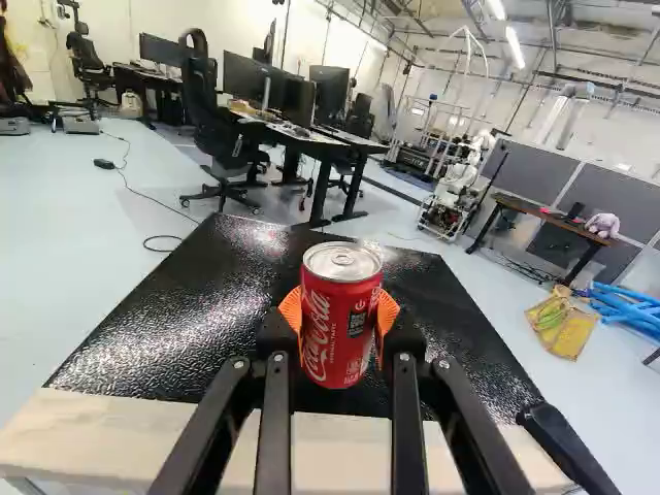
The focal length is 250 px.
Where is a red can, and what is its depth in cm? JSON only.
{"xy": [340, 272], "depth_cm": 15.4}
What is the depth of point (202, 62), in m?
1.519
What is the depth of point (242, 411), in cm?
11.9
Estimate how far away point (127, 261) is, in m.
1.380
